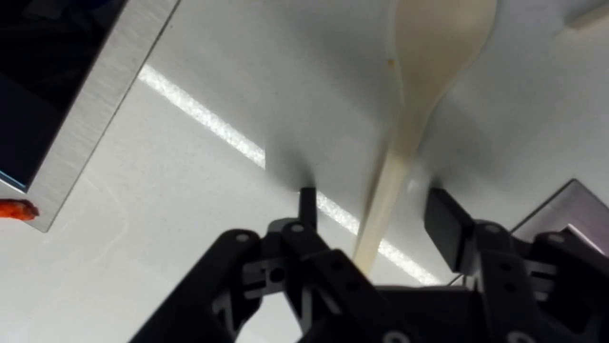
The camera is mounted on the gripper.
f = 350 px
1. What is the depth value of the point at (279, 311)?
Approximately 19.0 centimetres.
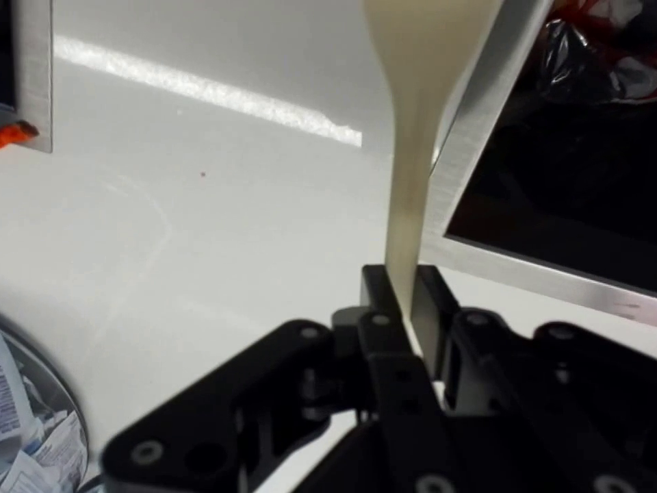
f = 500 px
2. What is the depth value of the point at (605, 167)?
Approximately 56.4 centimetres.
